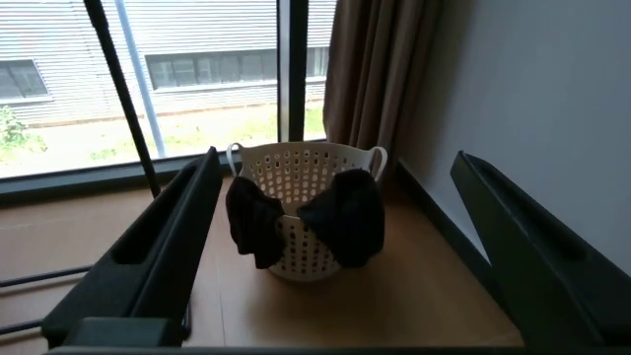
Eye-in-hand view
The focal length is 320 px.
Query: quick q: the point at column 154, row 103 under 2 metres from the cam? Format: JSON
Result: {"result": true}
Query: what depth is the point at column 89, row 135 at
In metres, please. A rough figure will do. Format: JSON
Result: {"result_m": 1.3}
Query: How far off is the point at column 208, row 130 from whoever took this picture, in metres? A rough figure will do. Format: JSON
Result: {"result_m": 1.5}
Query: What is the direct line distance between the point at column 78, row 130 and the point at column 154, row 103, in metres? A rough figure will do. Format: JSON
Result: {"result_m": 0.3}
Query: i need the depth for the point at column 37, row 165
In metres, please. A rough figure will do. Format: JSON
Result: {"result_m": 1.3}
